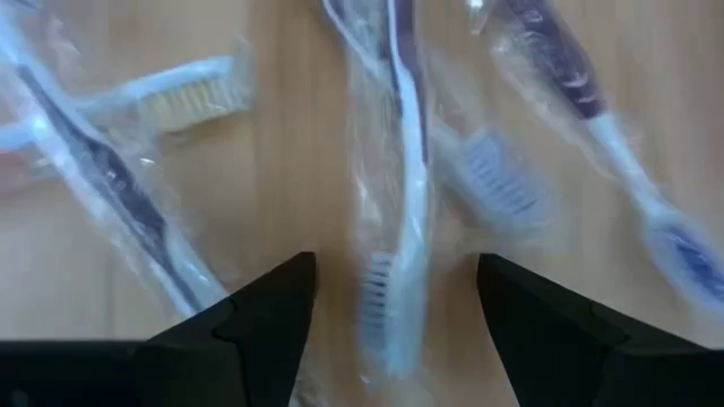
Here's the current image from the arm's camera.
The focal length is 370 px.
### Sideways, where's the purple-handled toothbrush @ (682, 254) compared to the fingertips (millimetres)?
right: 81mm

### Please report the distance between the lens and the purple-handled toothbrush @ (682, 254). Answer in millimetres.
104mm

### What up/down adjustment of the end effector, in its own frame, centers it on the purple-handled toothbrush @ (682, 254) (millimetres)?
up: 6mm

